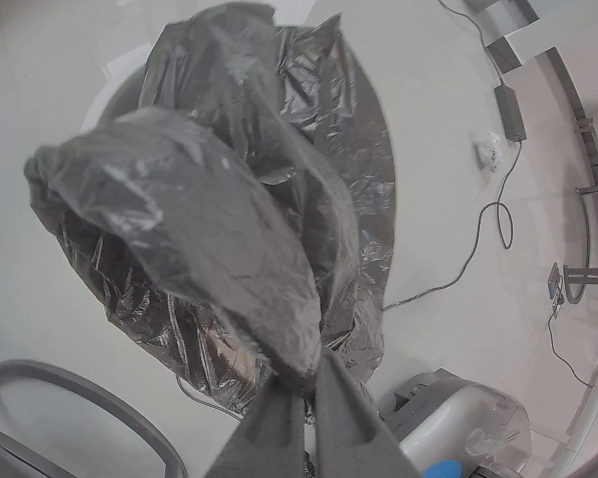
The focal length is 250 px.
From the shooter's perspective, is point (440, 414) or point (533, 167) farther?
point (533, 167)

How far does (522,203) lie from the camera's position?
700 millimetres

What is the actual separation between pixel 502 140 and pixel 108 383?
3.972ft

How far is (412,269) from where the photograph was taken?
20.40 inches

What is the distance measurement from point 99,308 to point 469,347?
86.2 cm

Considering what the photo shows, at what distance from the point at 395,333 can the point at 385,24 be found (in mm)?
774

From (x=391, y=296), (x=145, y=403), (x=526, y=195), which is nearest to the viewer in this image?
(x=145, y=403)

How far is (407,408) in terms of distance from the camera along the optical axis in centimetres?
31.5

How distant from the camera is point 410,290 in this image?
0.516 meters

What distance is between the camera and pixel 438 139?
549 millimetres

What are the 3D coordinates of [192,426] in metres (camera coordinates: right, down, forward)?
(-0.190, 0.338, 0.374)

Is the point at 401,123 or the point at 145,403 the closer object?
the point at 145,403

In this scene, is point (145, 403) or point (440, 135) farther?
point (440, 135)

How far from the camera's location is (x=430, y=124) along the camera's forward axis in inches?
21.35

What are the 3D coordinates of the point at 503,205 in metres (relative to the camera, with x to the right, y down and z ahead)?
(0.643, -0.096, 0.647)

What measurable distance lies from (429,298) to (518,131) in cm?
69.0

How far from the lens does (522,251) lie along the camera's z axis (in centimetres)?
69.6

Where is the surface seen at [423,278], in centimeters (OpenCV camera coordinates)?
(27.8, 9.3, 52.9)

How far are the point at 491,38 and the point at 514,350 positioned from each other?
129.2cm

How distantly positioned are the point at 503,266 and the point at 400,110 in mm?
583

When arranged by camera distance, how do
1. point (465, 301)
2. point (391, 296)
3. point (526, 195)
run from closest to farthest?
1. point (391, 296)
2. point (465, 301)
3. point (526, 195)

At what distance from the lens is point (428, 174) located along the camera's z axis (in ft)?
1.756

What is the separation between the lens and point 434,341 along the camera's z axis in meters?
0.548
